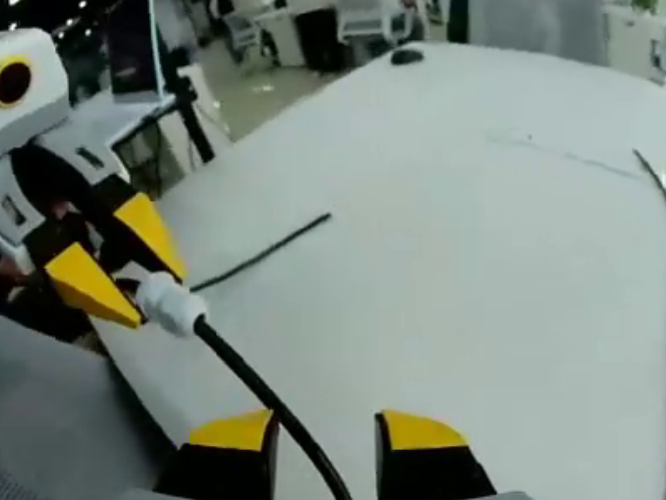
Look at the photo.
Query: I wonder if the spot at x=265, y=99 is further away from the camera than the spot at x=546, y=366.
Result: yes
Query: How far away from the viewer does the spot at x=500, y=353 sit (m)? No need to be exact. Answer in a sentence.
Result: Measured from the camera, the spot at x=500, y=353 is 0.26 metres away.
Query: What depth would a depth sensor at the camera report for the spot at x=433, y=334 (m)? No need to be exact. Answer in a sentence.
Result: The distance from the camera to the spot at x=433, y=334 is 0.29 metres.
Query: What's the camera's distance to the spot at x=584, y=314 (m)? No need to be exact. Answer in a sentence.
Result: The z-distance from the camera to the spot at x=584, y=314 is 0.26 metres.
